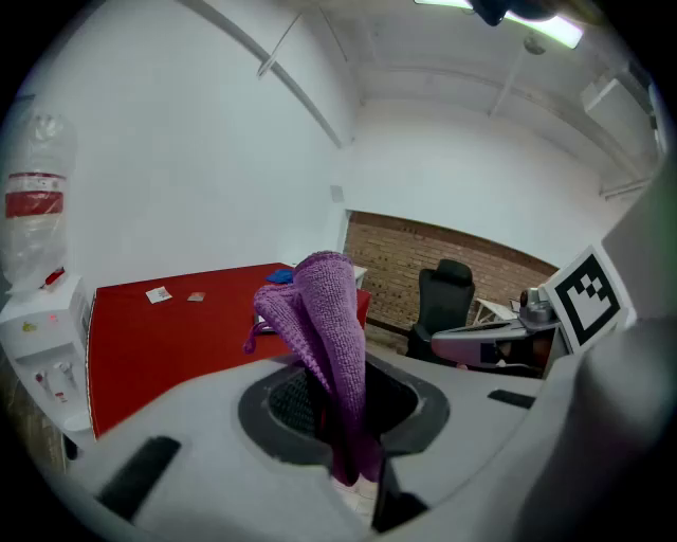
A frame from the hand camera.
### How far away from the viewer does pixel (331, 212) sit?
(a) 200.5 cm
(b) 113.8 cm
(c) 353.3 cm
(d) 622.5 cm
(a)

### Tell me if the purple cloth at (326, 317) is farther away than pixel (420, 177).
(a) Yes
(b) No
(b)

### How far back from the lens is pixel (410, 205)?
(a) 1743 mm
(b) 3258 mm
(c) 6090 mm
(a)

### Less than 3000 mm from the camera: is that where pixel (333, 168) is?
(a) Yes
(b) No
(a)

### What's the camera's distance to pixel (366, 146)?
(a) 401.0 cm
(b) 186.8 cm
(b)

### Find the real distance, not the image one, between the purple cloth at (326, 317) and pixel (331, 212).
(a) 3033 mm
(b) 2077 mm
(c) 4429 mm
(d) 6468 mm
(b)

